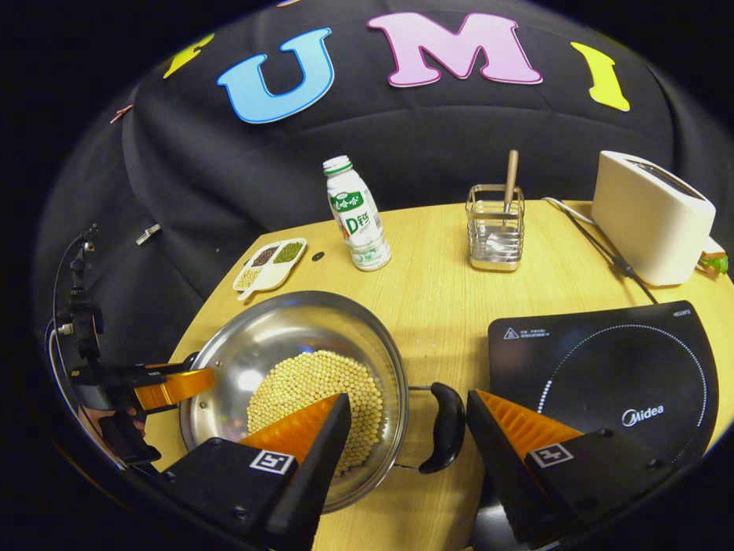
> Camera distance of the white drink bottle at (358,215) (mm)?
343
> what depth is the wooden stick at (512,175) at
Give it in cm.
32
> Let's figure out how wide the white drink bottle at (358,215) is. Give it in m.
0.07
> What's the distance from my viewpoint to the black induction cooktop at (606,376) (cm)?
15
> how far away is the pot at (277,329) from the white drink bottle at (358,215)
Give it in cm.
21
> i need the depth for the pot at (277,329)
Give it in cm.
28
